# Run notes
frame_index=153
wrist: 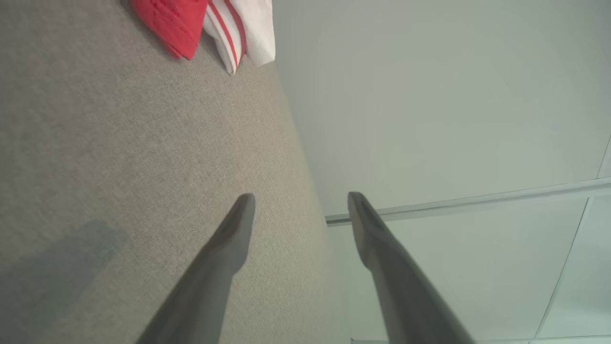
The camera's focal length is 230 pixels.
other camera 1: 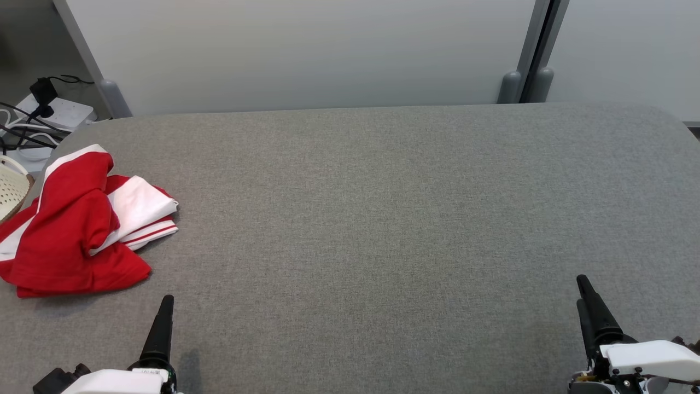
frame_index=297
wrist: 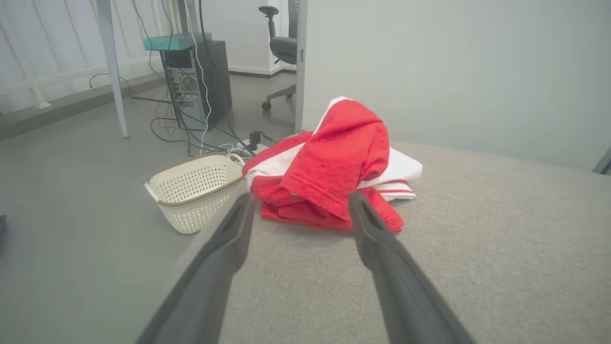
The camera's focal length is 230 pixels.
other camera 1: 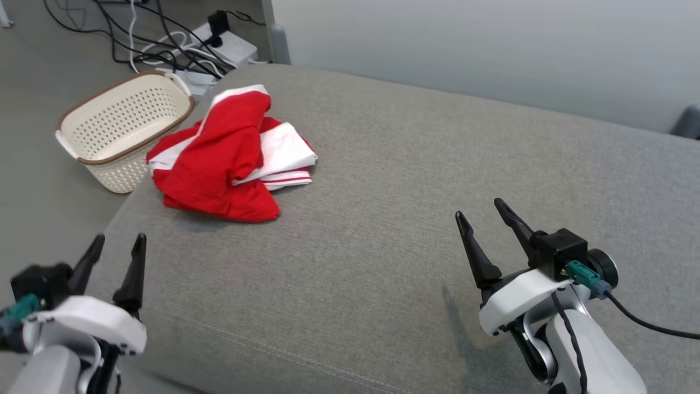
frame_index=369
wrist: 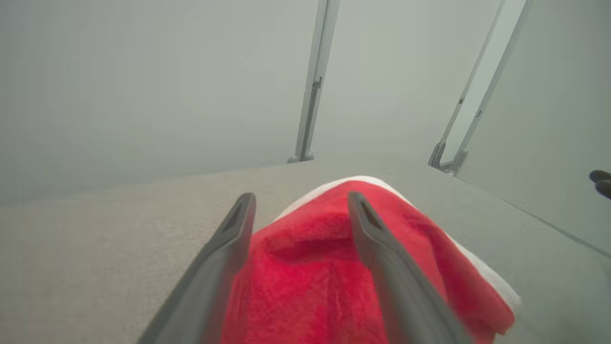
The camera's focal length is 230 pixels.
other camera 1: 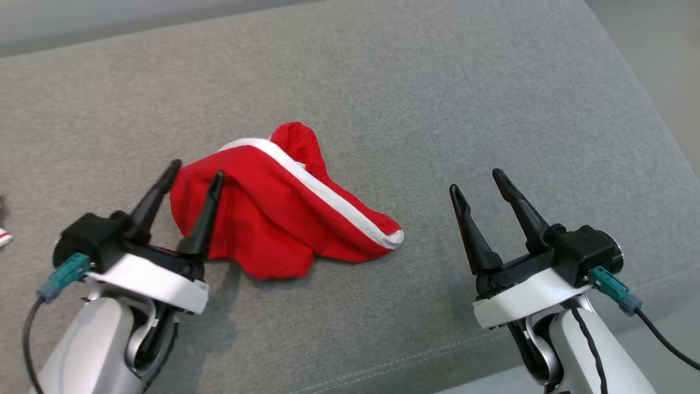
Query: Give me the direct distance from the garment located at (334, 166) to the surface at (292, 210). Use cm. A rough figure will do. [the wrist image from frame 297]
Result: Just about 9 centimetres.
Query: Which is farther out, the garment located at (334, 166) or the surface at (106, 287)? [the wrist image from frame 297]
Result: the surface at (106, 287)
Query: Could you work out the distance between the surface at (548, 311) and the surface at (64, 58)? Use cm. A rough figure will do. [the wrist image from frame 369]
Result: Just about 83 centimetres.
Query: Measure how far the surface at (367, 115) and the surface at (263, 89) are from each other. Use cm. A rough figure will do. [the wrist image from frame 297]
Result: It's about 233 centimetres.
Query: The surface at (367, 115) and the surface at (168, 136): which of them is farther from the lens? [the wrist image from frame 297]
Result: It's the surface at (168, 136).
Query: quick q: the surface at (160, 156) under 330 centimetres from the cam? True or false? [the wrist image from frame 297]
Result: True.
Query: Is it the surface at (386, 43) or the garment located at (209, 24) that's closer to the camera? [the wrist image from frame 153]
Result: It's the garment located at (209, 24).
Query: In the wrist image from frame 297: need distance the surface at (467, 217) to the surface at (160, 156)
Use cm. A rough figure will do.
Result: Somewhere around 151 centimetres.
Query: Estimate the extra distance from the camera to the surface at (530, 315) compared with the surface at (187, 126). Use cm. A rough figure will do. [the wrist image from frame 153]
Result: Just about 75 centimetres.
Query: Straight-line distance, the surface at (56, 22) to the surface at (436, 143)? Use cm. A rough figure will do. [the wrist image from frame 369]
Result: Close to 157 centimetres.
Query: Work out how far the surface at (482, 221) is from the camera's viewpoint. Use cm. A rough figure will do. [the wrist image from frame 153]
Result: I'd say 78 centimetres.
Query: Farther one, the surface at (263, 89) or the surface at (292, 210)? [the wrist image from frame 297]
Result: The surface at (263, 89).
